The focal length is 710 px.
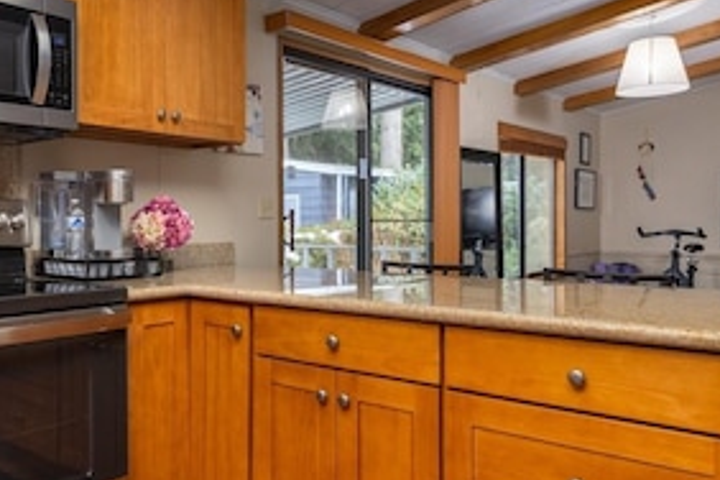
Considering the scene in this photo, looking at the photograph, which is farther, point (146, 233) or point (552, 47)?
point (552, 47)

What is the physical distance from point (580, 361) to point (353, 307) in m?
0.53

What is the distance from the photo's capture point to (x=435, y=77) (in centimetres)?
473

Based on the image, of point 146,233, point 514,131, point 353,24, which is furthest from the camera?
point 514,131

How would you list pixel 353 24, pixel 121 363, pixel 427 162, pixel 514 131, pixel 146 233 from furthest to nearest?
pixel 514 131 > pixel 427 162 > pixel 353 24 > pixel 146 233 > pixel 121 363

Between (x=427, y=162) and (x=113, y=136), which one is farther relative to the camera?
(x=427, y=162)

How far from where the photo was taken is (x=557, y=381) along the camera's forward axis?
1510 mm

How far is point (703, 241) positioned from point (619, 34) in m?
3.00

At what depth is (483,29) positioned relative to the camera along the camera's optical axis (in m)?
4.65

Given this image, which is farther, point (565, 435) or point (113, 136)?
point (113, 136)

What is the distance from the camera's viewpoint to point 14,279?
2.07 meters

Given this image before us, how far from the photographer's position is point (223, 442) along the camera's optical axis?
6.82 feet

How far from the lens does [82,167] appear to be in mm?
2420

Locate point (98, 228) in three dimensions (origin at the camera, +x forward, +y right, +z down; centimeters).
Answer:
(226, -88, -4)

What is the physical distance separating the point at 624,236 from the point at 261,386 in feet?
22.2

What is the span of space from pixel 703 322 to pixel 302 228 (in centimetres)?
252

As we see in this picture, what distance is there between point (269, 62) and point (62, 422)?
204 centimetres

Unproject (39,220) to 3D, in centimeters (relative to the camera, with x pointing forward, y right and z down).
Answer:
(223, -108, -7)

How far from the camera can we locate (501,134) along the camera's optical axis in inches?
233

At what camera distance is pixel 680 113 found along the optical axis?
7803 millimetres

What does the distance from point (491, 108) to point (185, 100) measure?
150 inches

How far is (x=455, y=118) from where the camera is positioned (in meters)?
4.91

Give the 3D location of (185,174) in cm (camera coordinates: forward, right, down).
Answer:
(286, -73, -27)
